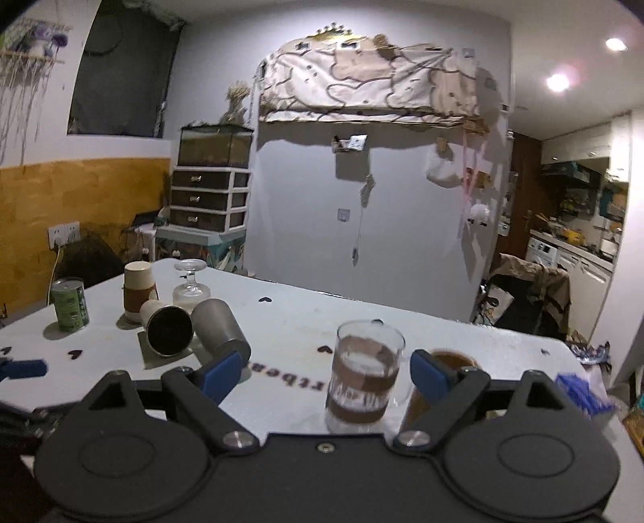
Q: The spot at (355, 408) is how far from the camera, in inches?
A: 11.8
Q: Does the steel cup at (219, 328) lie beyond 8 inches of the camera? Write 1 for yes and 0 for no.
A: 1
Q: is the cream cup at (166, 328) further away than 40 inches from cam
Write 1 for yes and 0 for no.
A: 0
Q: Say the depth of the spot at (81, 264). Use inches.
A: 32.8
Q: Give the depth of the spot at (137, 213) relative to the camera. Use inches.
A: 49.6
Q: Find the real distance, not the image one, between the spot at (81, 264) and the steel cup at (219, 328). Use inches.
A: 34.8
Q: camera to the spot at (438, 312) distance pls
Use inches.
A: 49.9
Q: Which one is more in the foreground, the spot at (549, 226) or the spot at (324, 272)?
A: spot at (324, 272)
